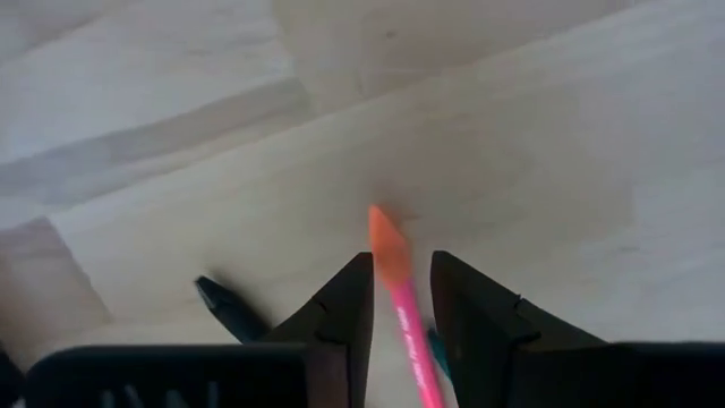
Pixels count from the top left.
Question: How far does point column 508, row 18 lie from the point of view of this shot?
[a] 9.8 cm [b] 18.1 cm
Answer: a

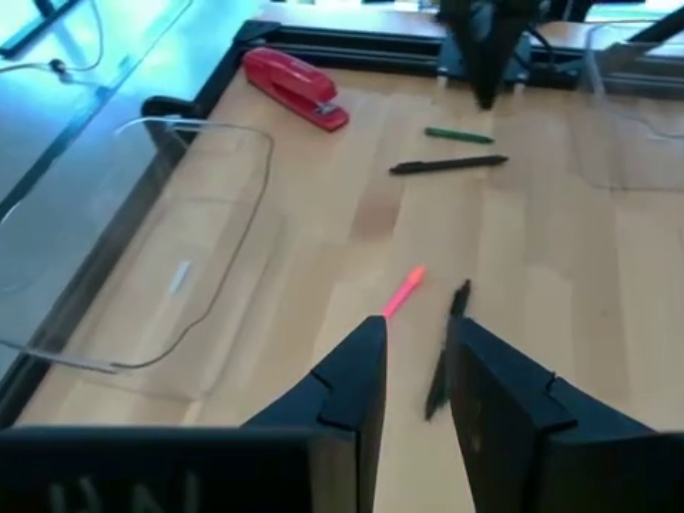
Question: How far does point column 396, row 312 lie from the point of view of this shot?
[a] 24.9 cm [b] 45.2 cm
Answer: b

